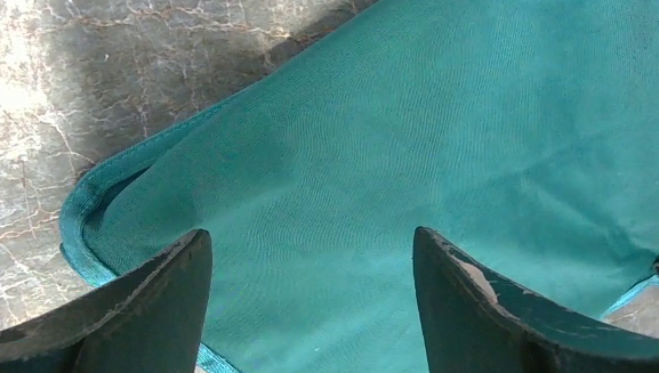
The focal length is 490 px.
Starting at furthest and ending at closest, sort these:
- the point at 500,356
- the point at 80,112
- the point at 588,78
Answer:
the point at 588,78, the point at 80,112, the point at 500,356

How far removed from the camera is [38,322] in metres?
0.08

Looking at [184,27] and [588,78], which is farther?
[588,78]

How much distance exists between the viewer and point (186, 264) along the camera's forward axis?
0.12 meters

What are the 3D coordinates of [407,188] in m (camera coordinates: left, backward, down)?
(-0.031, -0.202, 0.001)

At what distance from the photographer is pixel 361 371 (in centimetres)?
24.2

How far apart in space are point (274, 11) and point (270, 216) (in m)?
0.07

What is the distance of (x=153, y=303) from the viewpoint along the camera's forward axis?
0.311 feet

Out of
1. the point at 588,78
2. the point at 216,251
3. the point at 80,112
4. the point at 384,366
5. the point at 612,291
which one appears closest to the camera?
the point at 80,112

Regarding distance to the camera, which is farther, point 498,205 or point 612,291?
point 612,291

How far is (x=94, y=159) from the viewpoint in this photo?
15.4 cm

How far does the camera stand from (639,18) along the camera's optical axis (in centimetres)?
20.4

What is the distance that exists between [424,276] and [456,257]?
0.055 feet

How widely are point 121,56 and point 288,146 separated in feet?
0.20

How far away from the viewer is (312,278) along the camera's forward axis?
0.666 feet

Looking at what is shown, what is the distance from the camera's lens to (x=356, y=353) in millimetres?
234

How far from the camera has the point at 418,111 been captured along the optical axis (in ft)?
0.61

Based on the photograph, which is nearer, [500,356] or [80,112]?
[500,356]

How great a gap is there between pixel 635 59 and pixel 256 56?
16.6cm

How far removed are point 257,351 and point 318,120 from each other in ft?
0.34

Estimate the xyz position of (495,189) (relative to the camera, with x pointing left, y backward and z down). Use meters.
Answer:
(-0.073, -0.219, 0.001)

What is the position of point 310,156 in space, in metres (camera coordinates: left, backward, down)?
(0.007, -0.177, -0.011)
